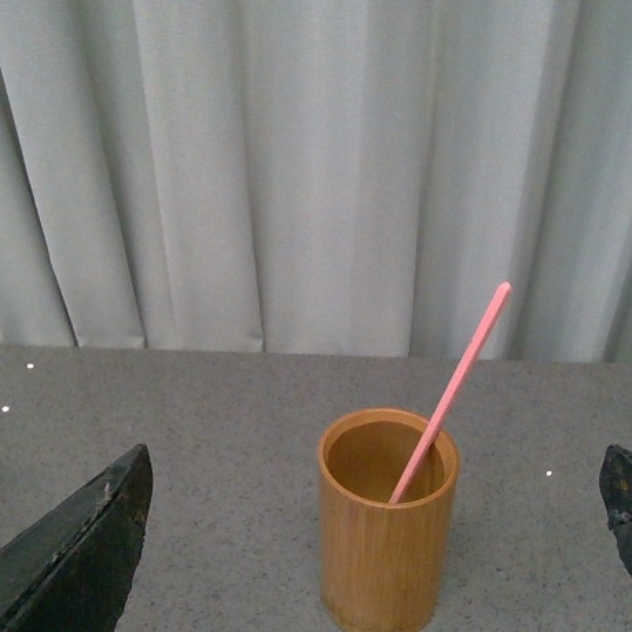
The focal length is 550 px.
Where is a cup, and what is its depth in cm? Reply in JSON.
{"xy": [382, 550], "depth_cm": 30.0}
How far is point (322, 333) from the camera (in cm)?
63.4
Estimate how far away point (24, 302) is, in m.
0.63
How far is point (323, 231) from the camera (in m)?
0.57
